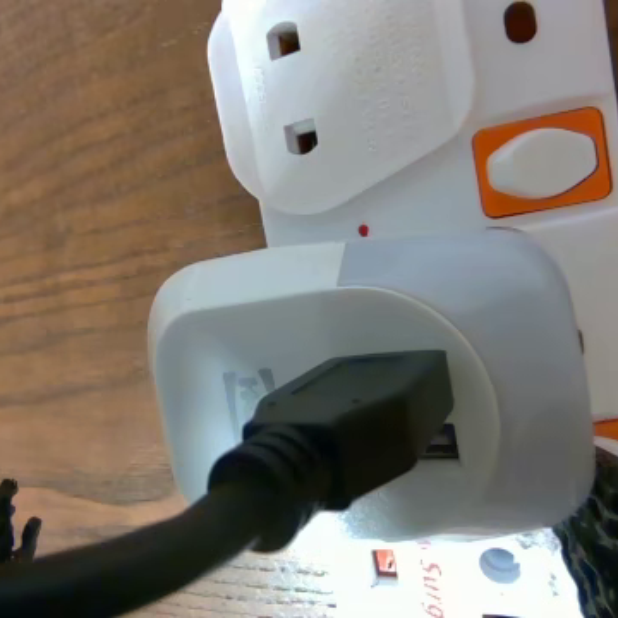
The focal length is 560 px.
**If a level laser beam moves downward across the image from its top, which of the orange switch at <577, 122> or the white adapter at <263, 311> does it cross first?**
the orange switch

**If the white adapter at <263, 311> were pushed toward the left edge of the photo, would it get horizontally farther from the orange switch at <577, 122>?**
yes

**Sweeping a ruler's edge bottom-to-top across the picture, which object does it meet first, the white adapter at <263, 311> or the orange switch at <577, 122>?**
the white adapter

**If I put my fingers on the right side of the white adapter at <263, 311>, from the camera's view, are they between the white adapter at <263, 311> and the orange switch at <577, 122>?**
yes

